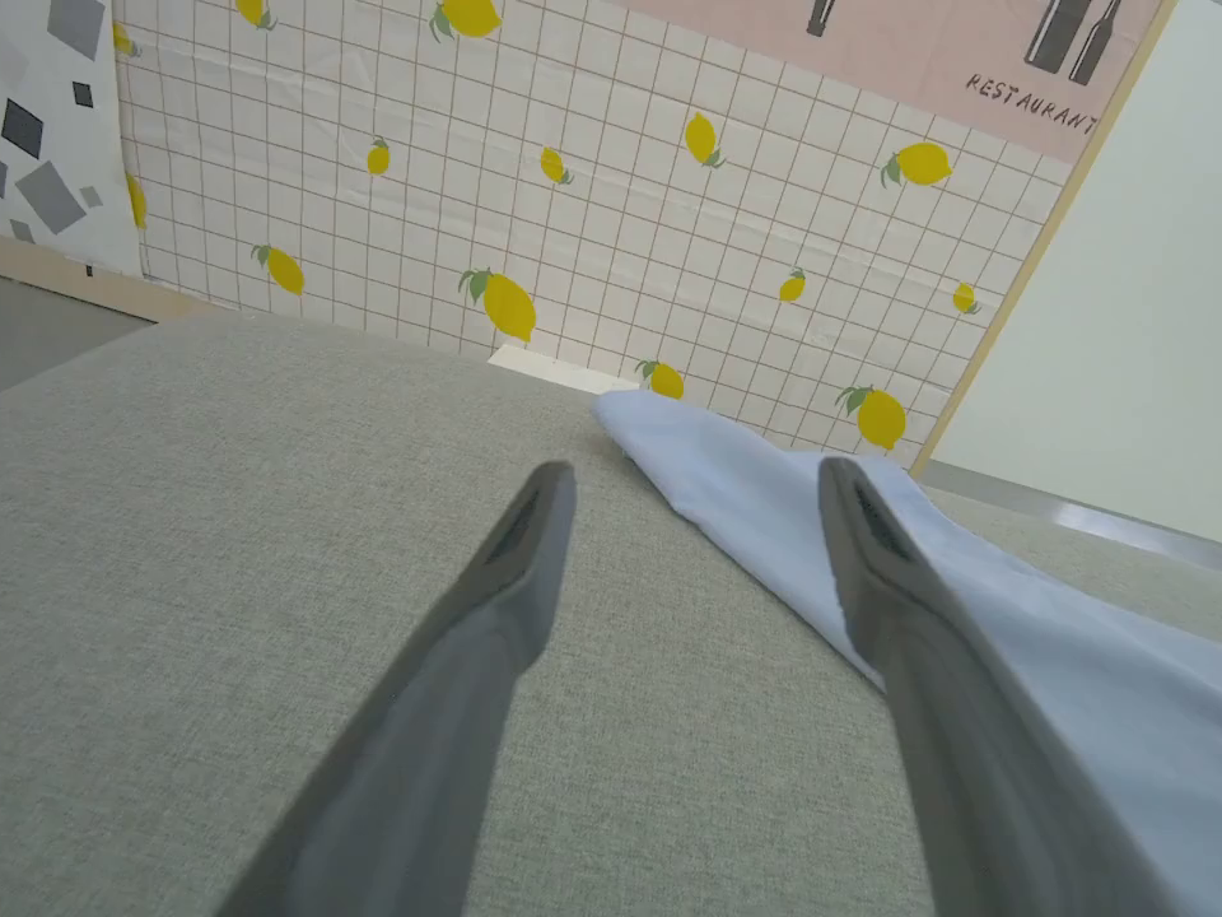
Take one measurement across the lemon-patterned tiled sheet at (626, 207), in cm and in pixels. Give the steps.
Physical size ≈ 125.8 cm
Endpoints: (122, 80), (999, 301)
Size in pixels = √((999 − 122)² + (301 − 80)²) = 904 px
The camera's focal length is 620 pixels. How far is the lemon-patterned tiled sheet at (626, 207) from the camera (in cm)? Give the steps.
Distance = focal length × physical size / size in pixels = 620 × 125.8 / 904 = 86.3 cm
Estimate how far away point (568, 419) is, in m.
0.402
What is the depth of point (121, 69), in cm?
80.7
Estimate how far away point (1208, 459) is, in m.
1.144
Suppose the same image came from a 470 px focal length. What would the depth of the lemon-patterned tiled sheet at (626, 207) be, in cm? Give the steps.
Distance = focal length × physical size / size in pixels = 470 × 125.8 / 904 = 65.4 cm
